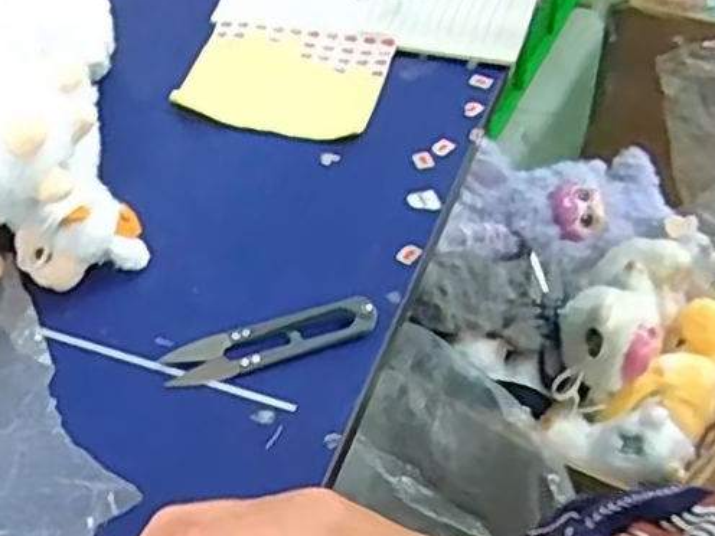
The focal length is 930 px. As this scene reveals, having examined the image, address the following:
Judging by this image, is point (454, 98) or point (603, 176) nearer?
point (454, 98)

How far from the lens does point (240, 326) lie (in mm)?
444

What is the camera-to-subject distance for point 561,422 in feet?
2.49

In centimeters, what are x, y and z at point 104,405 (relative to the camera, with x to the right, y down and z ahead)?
(-11.8, 6.4, 41.8)

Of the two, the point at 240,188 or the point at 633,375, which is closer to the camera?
the point at 240,188

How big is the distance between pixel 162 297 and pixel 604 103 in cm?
85.9

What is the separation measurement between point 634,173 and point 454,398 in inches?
11.22

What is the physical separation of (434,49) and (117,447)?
0.33 meters

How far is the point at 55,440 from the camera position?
0.40 meters

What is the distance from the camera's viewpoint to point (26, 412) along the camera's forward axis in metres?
0.41

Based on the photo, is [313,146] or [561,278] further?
[561,278]

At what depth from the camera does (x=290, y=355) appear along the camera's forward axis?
0.43m

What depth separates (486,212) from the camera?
0.86 meters

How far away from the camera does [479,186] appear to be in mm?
860

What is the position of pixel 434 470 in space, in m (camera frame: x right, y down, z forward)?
(0.062, 0.164, 0.746)

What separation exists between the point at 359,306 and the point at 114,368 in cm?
12.1

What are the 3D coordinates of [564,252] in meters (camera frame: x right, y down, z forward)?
(0.184, -0.012, 0.860)

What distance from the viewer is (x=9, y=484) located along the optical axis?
1.258ft

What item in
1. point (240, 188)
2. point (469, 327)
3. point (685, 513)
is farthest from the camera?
point (469, 327)

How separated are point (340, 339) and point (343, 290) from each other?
30 mm

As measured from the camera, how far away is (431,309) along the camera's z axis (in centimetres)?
80.2

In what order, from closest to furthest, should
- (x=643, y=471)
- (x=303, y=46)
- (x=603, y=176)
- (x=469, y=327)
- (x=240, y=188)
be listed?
(x=240, y=188) → (x=303, y=46) → (x=643, y=471) → (x=469, y=327) → (x=603, y=176)

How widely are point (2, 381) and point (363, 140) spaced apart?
243mm
